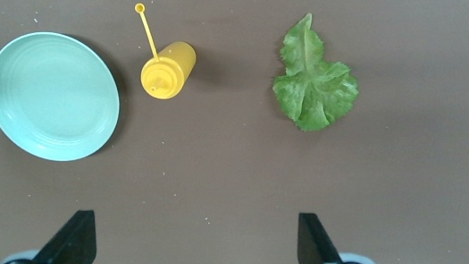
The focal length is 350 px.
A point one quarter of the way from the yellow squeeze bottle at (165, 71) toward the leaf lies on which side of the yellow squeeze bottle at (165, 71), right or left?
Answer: right
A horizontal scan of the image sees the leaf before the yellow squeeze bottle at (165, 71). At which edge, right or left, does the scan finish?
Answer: left
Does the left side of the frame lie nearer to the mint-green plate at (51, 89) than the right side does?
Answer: yes
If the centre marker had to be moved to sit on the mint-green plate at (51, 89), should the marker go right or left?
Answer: left
